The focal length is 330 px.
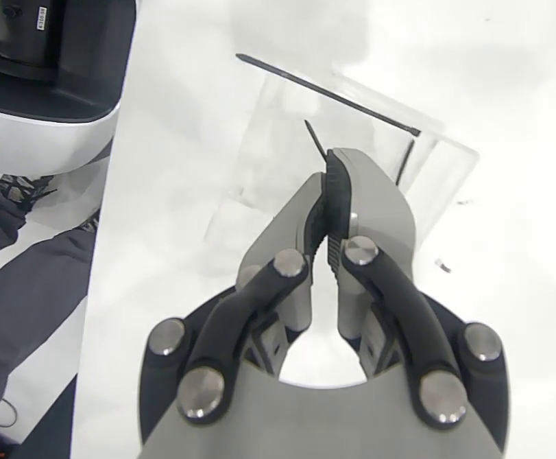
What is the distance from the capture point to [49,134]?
581 mm

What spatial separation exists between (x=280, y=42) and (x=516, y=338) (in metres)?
0.24

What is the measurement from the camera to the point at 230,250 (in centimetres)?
21.6

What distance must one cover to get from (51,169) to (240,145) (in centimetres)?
64.6

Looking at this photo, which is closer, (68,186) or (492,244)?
(492,244)

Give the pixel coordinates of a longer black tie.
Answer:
[327, 93]

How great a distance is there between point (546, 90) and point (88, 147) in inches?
27.78

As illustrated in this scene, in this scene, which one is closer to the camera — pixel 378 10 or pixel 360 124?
pixel 378 10

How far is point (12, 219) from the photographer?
3.214ft

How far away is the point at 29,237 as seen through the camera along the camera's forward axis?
1220mm

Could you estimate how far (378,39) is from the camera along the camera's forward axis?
14.3cm

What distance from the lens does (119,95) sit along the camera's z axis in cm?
58.9

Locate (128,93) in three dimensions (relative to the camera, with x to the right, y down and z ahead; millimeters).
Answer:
(-82, -74, 176)

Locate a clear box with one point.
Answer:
(446, 155)

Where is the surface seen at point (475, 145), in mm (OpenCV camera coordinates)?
(105, -44, 159)

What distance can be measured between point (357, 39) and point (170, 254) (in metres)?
0.17

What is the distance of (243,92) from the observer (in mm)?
166

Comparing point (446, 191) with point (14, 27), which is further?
point (14, 27)

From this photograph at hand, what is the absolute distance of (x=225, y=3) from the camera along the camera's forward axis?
14.6cm
